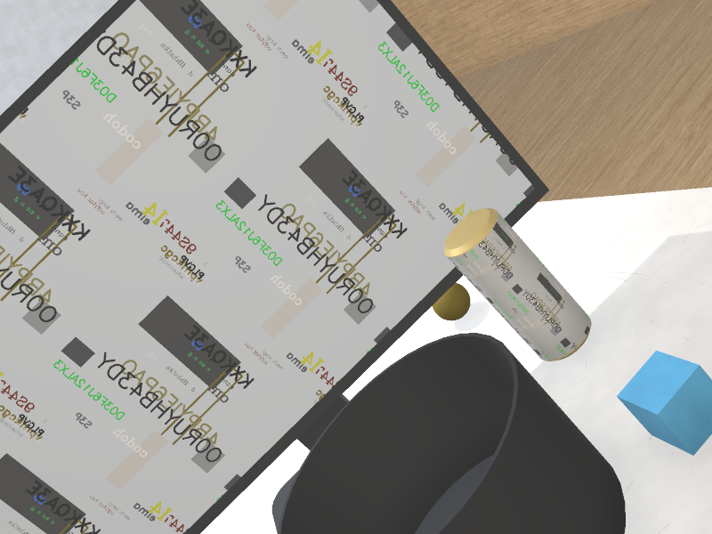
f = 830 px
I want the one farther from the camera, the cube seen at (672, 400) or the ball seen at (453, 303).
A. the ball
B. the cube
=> A
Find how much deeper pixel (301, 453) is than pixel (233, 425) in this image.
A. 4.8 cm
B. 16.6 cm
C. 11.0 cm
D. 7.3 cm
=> B
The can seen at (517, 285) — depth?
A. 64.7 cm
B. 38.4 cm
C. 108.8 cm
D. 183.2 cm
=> A
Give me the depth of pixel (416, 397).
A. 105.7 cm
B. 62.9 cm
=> B
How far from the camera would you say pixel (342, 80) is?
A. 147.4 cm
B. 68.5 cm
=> B
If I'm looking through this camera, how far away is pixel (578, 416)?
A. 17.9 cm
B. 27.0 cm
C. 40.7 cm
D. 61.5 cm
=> D
